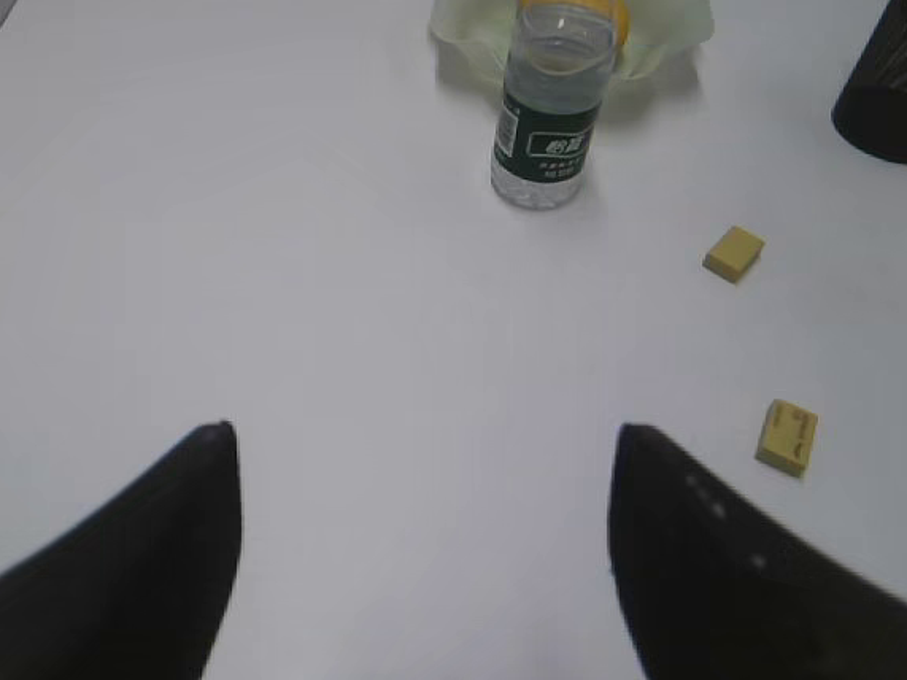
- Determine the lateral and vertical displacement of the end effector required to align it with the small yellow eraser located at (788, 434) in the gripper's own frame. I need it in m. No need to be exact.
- 0.18m right, then 0.14m down
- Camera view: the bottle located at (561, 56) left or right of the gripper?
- right
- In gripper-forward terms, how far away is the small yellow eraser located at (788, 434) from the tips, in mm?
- 230mm
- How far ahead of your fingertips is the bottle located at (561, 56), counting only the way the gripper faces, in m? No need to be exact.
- 0.33m
